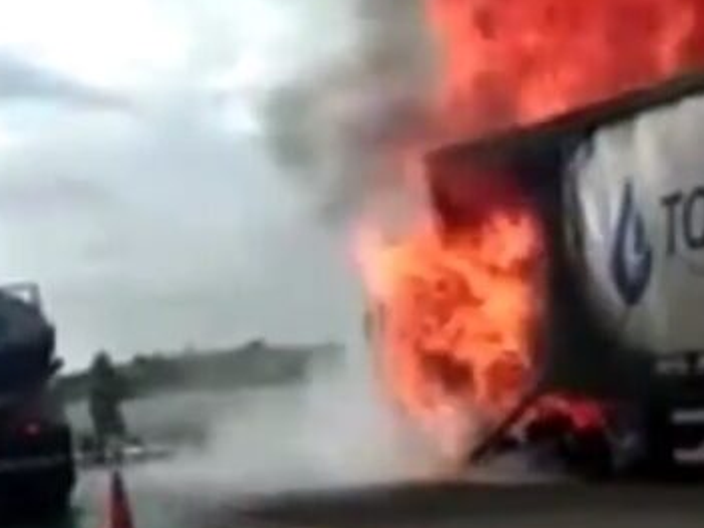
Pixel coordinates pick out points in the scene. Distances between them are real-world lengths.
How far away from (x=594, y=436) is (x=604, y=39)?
4.30 metres

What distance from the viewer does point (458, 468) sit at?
2696cm

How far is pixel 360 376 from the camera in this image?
2929 cm

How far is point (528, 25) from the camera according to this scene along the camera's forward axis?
26957 mm

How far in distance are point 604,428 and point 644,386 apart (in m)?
1.22

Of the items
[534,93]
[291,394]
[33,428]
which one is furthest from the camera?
[291,394]

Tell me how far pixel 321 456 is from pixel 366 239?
4.71 meters

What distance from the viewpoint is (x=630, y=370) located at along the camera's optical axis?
942 inches

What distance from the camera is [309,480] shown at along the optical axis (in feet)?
92.8

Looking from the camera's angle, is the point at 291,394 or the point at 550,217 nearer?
the point at 550,217

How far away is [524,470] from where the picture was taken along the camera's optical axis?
26.5 meters

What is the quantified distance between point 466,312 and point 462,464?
1.63 meters

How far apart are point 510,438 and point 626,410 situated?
94.3 inches

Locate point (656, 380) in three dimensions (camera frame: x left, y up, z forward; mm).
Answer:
(-2760, -1054, 23491)

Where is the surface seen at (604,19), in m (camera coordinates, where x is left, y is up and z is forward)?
(-2.59, 2.51, 26.66)

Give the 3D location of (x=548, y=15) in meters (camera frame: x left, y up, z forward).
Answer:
(-2.02, 2.57, 26.86)

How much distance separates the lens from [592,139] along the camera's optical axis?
80.0 ft

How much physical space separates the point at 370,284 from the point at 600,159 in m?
4.11

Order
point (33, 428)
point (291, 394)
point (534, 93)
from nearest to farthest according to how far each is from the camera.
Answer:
point (33, 428)
point (534, 93)
point (291, 394)

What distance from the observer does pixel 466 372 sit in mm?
26638

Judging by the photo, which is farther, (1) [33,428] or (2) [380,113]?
(2) [380,113]

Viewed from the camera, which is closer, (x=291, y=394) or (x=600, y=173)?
(x=600, y=173)

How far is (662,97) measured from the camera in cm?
2289
